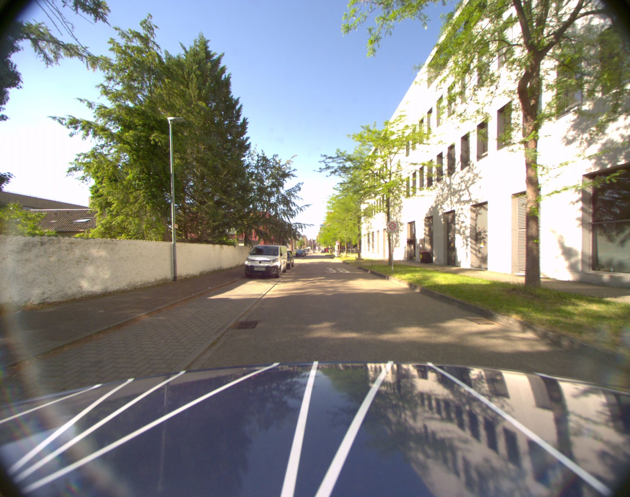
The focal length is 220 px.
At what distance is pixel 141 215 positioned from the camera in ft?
41.4

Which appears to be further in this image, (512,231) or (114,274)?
(512,231)

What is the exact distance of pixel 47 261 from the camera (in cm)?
558

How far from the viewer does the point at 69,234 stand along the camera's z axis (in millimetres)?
20796

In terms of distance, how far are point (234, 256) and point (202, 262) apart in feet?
16.7

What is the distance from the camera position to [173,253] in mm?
9682

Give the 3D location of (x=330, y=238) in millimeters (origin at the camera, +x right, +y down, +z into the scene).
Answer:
(4104, -3687, 63225)

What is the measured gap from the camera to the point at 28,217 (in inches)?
283

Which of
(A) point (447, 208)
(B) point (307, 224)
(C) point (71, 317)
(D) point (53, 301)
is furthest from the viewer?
(B) point (307, 224)

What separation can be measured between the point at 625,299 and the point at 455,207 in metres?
10.8

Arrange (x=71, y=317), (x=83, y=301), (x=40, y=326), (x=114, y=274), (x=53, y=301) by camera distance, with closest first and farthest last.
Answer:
1. (x=40, y=326)
2. (x=71, y=317)
3. (x=53, y=301)
4. (x=83, y=301)
5. (x=114, y=274)

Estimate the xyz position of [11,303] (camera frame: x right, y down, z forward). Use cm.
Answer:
(-694, 121, 504)

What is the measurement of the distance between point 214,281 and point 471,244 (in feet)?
51.9

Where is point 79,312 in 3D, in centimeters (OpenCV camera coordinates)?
(-574, 150, 537)

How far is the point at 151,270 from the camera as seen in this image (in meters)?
8.57

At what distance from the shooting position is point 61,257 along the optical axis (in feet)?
19.1

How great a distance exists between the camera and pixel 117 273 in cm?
715

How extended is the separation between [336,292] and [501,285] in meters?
6.61

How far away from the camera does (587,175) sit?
8402mm

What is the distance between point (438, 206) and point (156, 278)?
1968 centimetres

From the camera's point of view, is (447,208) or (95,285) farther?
(447,208)

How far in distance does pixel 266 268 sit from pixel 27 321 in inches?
308

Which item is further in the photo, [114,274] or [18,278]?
[114,274]
